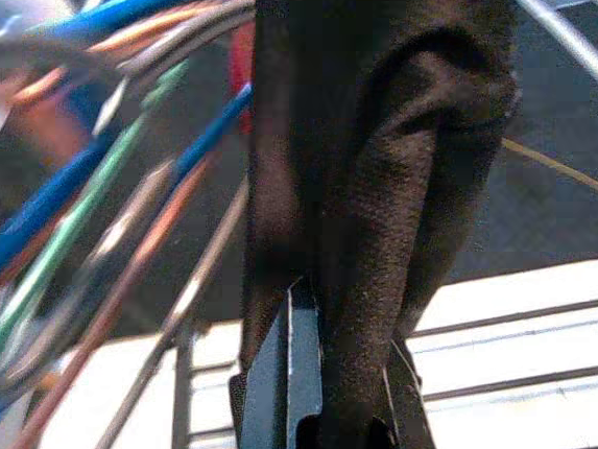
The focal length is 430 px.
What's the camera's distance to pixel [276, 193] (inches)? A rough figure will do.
5 inches
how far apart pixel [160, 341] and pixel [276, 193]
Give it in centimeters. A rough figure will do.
81 centimeters
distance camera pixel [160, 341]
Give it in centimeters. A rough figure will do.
84 centimeters
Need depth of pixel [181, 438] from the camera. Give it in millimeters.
743 millimeters
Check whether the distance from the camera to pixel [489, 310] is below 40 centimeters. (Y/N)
N
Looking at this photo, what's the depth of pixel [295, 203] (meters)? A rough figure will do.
0.11 meters
